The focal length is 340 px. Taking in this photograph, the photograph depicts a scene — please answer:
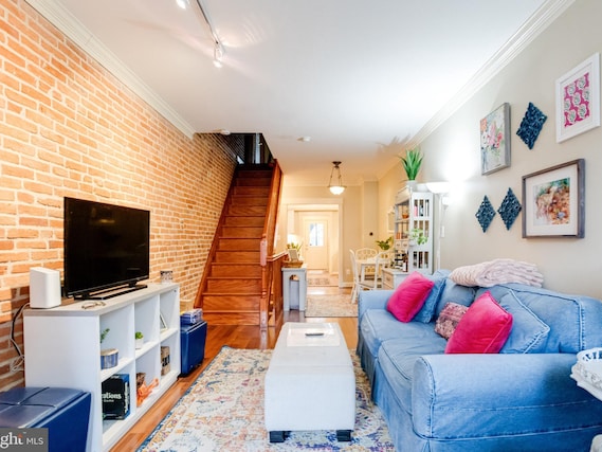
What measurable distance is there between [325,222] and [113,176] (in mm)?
10197

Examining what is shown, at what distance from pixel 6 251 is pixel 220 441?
1592 mm

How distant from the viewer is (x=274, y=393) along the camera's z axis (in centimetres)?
189

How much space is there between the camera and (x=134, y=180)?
3.20 meters

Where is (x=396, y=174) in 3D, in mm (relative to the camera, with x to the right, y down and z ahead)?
(1745, -945, 6068)

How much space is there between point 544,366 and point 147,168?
11.4ft

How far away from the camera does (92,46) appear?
2504mm

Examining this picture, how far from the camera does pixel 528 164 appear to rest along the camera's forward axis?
2236 millimetres

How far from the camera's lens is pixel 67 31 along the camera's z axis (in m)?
2.28

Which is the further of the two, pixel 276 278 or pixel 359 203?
pixel 359 203

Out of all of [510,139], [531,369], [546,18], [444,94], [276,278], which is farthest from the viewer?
[276,278]

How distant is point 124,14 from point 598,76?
2751mm

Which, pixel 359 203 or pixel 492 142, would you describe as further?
pixel 359 203

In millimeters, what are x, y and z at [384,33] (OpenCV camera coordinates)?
(576, -1320, 2283)

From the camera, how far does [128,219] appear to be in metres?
2.56

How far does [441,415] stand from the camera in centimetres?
134

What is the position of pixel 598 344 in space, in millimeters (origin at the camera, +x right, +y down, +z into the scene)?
(1339, 534, 1462)

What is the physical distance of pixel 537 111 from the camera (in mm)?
2112

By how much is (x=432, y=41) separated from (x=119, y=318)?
2847 mm

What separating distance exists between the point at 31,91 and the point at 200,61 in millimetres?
1164

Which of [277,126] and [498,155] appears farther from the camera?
[277,126]

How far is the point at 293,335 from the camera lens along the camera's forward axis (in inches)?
103

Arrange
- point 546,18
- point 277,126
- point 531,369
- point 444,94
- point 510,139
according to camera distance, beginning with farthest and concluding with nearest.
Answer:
point 277,126 > point 444,94 > point 510,139 > point 546,18 > point 531,369
